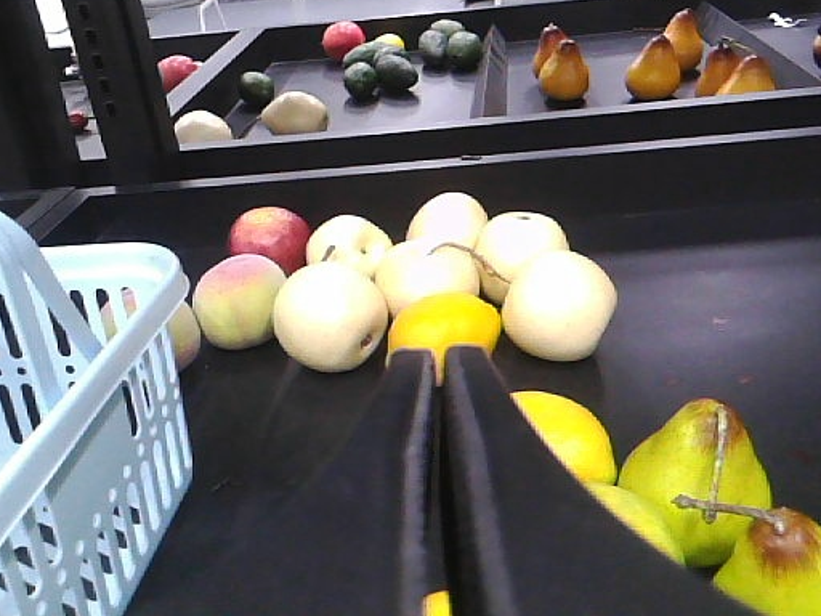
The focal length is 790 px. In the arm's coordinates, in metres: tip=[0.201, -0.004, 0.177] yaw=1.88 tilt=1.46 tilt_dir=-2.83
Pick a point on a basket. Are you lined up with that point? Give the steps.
Basket: at (56, 445)
Spot straight below the gripper: below the picture
Gap right in the picture ≈ -0.159 m
Gap up in the picture ≈ 0.156 m
Picture right, in the arm's axes = (cos(yaw), sin(yaw)) = (cos(1.88), sin(1.88)) = (-0.304, 0.953)
Picture up, in the arm's axes = (-sin(yaw), cos(yaw)) = (-0.953, -0.304)
Move = gap right × picture right + gap up × picture up = -0.159 × (-0.304, 0.953) + 0.156 × (-0.953, -0.304) = (-0.100, -0.199) m
Goal = tip + move = (0.201, -0.004) + (-0.100, -0.199) = (0.101, -0.203) m
Distance to move = √((-0.100)² + (-0.199)²) = 0.223 m
Lined up (within 0.02 m)? 0.223 ≥ 0.02, so no
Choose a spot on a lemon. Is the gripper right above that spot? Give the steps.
Lemon: at (570, 429)
Spot straight below the gripper: below the picture
Gap right in the picture ≈ 0.068 m
Gap up in the picture ≈ 0.240 m
Picture right, in the arm's axes = (cos(yaw), sin(yaw)) = (cos(1.88), sin(1.88)) = (-0.304, 0.953)
Picture up, in the arm's axes = (-sin(yaw), cos(yaw)) = (-0.953, -0.304)
Move = gap right × picture right + gap up × picture up = 0.068 × (-0.304, 0.953) + 0.240 × (-0.953, -0.304) = (-0.249, -0.008) m
Goal = tip + move = (0.201, -0.004) + (-0.249, -0.008) = (-0.048, -0.012) m
Distance to move = √((-0.249)² + (-0.008)²) = 0.249 m
Lined up (within 0.02 m)? 0.249 ≥ 0.02, so no
